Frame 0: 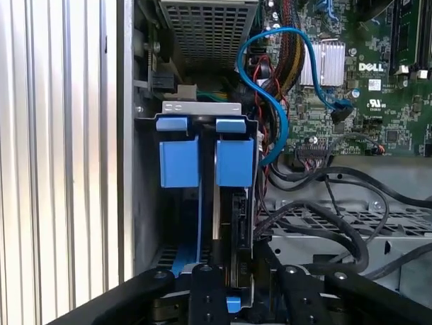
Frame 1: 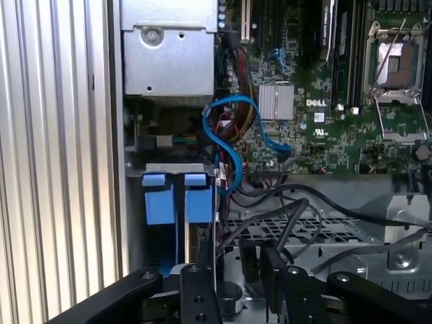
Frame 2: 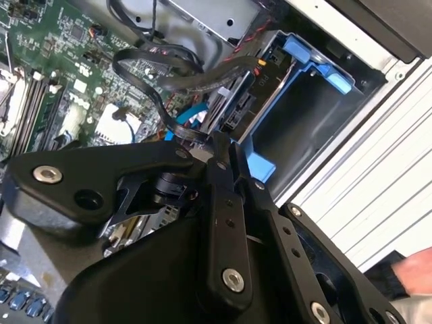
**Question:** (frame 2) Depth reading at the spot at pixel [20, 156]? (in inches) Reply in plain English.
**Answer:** As far as I can tell, the spot at pixel [20, 156] is 2.8 in from the camera.

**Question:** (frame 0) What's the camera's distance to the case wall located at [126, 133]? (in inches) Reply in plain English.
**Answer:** The range from the camera to the case wall located at [126, 133] is 5.7 in.

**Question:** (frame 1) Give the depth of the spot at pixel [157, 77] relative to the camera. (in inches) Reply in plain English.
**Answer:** The distance between the lens and the spot at pixel [157, 77] is 7.6 in.

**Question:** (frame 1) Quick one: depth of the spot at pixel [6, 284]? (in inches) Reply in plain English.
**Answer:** The spot at pixel [6, 284] has a depth from the camera of 14.0 in.

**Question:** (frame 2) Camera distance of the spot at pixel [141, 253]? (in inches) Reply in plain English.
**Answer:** From where the picture was taken, the spot at pixel [141, 253] is about 2.7 in away.

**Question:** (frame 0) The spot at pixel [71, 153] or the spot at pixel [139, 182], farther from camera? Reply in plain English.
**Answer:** Comparing how far the spot at pixel [71, 153] and the spot at pixel [139, 182] are from the camera, the farther is the spot at pixel [71, 153].

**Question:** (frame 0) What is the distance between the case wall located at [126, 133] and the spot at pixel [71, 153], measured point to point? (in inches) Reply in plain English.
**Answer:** Between the case wall located at [126, 133] and the spot at pixel [71, 153], the distance is 7.8 in.

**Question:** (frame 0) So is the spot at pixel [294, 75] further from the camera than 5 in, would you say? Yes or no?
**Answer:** Yes

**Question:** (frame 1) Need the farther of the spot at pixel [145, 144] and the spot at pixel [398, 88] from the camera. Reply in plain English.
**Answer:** Checking the spot at pixel [145, 144] against the spot at pixel [398, 88], the farther from the camera turns out to be the spot at pixel [398, 88].

